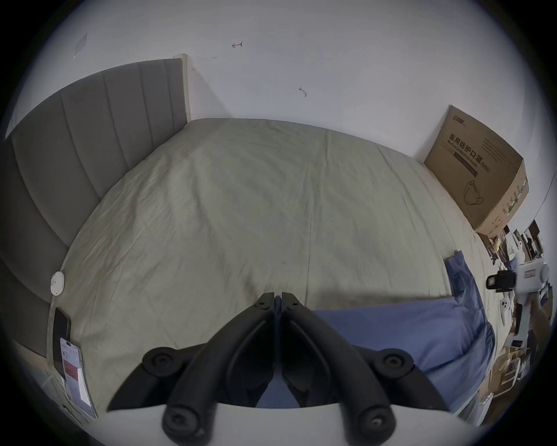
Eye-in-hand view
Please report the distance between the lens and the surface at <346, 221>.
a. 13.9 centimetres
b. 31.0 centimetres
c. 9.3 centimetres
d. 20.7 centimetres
b
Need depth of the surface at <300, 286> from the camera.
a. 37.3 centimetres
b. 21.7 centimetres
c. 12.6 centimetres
b
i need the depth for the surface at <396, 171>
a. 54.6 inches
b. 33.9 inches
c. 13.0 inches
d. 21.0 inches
d
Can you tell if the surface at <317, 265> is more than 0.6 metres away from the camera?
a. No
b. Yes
a
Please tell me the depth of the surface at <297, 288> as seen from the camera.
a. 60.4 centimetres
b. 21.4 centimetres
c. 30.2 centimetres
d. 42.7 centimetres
b
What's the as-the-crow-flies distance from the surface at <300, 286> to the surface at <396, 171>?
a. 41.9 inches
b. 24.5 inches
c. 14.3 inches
b
